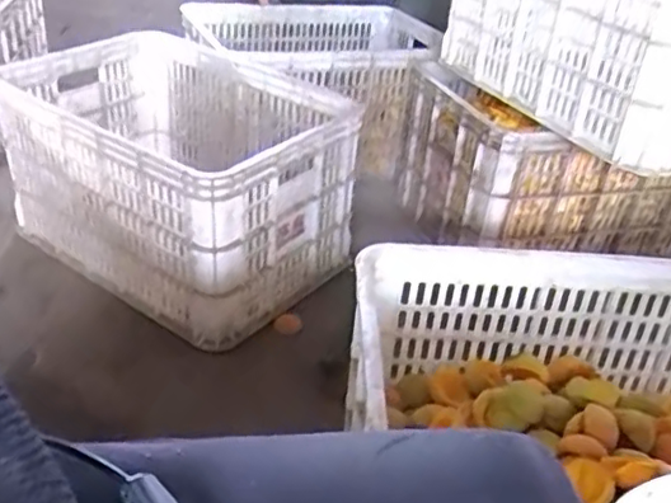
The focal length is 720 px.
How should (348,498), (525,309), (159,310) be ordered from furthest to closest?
(159,310), (525,309), (348,498)

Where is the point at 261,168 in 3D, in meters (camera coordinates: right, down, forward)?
(-0.097, -0.109, 0.933)

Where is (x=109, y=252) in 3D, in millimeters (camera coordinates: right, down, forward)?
(-348, 1, 1102)

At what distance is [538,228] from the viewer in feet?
3.934

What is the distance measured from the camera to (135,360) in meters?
1.042

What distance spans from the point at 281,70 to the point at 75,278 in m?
0.495

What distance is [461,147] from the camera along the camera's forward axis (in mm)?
1193

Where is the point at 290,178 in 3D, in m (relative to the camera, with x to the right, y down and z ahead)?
(-0.065, -0.106, 1.033)

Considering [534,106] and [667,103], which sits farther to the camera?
[534,106]

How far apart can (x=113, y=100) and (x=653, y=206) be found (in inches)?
38.64

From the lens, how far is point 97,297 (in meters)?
1.151

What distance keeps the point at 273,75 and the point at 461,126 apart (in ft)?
1.053

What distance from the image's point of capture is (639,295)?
0.821 m

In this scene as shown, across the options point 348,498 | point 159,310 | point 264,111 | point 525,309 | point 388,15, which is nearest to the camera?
point 348,498

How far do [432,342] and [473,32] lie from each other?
1.900ft

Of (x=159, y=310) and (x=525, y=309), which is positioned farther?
(x=159, y=310)

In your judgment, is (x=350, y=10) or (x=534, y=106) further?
(x=350, y=10)

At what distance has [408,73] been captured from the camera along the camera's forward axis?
1332 millimetres

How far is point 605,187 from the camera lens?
1.195 meters

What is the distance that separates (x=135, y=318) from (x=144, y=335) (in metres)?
0.042

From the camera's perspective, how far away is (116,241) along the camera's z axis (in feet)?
3.512

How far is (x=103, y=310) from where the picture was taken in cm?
113.1

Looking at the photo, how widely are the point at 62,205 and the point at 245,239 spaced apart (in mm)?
335
